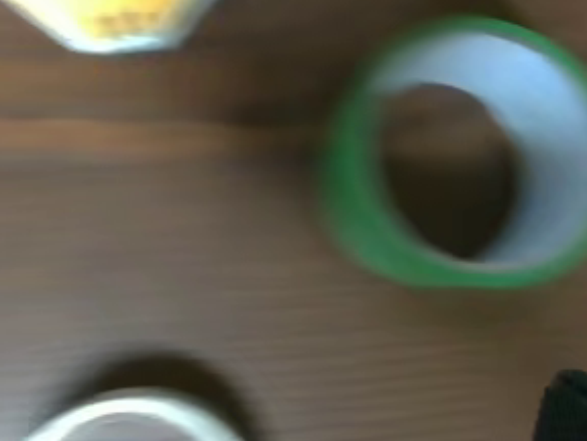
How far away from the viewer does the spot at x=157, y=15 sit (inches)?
Roughly 9.8 in
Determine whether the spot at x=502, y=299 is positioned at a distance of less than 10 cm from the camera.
No
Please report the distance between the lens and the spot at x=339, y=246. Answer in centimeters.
Roughly 26.2 cm
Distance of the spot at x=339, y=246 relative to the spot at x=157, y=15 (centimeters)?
Roughly 11.4 cm
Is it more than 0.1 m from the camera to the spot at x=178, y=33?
Yes
